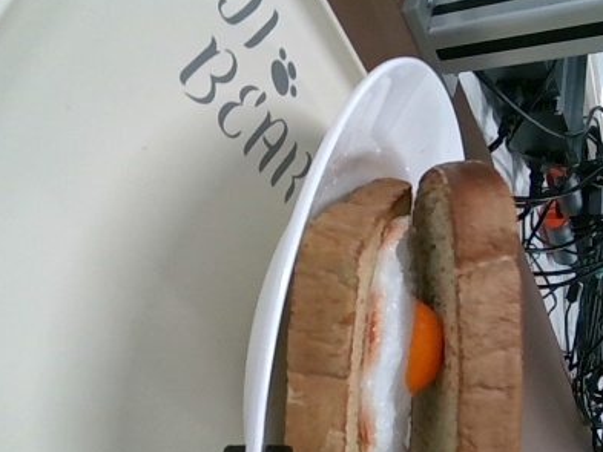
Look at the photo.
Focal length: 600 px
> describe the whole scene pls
A white bowl holds two brown bread slices with a fried egg between them, possibly toy food. It sits on or by a cream surface with dark grey lettering. There's a brown surface, a metal frame piece and a tangle of dark cables on the right.
> How much distance separates the camera from the egg at (419, 347)?
19.1 cm
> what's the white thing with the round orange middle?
It looks like a fried egg, real or toy.
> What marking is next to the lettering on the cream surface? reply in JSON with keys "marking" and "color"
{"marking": "paw print", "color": "dark grey"}
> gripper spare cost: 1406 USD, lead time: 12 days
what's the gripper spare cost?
1406 USD
